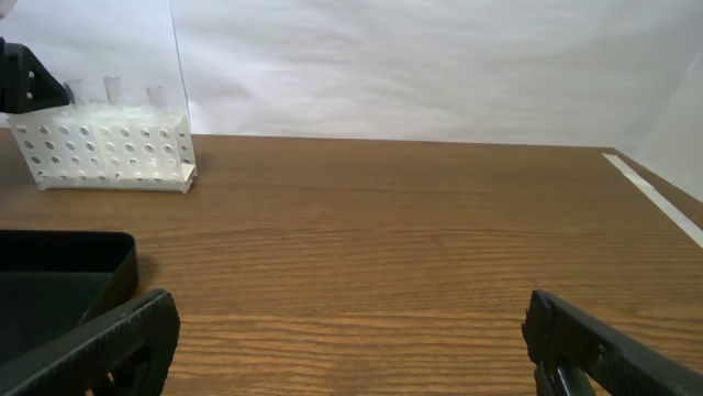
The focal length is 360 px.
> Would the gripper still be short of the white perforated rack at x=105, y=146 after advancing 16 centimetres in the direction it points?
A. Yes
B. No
A. Yes
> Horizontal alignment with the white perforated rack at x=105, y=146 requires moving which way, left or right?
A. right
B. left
B. left
